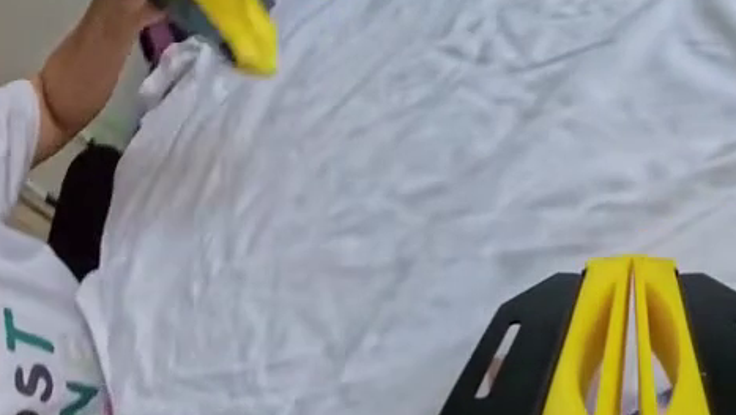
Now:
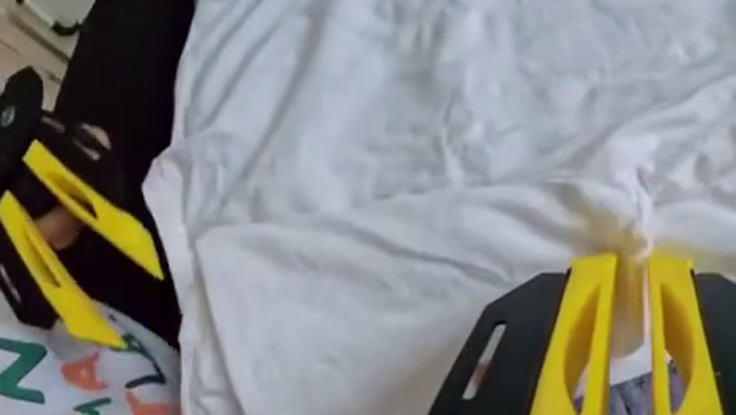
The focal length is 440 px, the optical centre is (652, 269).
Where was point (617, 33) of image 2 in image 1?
[270, 164]
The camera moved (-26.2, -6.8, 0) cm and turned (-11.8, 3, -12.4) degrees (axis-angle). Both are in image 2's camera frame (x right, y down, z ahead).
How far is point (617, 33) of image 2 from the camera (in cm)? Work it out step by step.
Match in image 1: (270, 164)
Lens distortion: too large to triangulate
Estimated depth: about 22.0 cm
